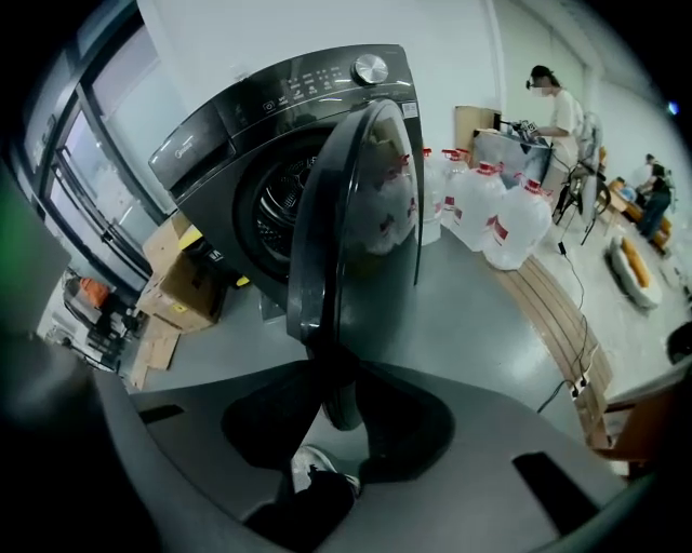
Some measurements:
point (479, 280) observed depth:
66.7 cm
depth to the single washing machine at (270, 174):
27.6 cm
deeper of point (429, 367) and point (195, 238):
point (195, 238)
